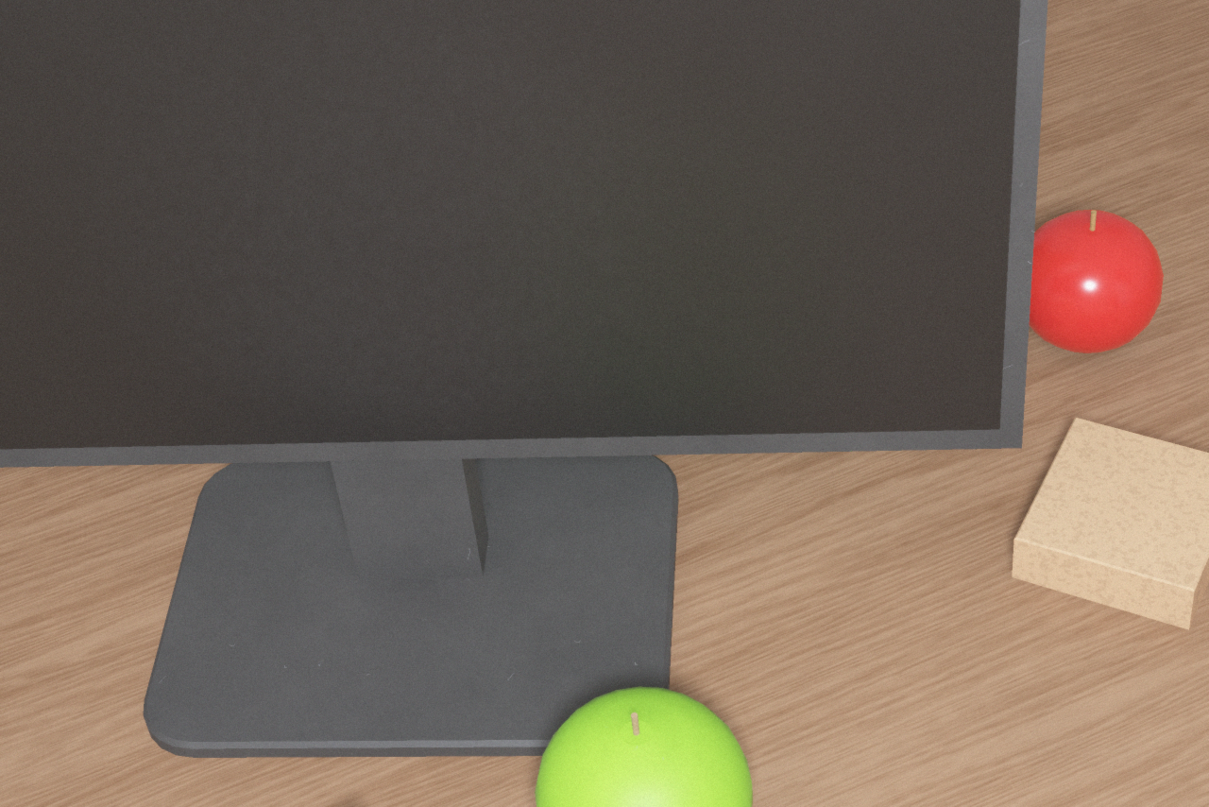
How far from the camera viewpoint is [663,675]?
924 millimetres

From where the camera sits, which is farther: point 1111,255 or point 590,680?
point 1111,255

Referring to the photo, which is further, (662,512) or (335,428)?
(662,512)

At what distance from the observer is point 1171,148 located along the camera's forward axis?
116.5 centimetres

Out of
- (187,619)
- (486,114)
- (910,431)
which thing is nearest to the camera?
(486,114)

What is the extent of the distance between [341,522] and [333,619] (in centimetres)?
5.8

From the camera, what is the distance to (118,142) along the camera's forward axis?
80.8 centimetres

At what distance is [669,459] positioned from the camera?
1.030 meters

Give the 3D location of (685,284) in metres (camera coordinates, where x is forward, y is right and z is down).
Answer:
(0.838, 0.030, -0.044)

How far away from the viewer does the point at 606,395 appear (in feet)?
2.886

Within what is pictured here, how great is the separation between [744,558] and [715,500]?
1.49 inches

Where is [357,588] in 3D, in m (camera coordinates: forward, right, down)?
(0.974, -0.107, 0.080)

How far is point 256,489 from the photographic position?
3.360 ft

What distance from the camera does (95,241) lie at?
0.841m

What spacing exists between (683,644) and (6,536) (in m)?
0.322

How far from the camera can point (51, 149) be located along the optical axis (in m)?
0.812

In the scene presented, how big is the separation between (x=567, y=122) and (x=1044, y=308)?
32.5cm
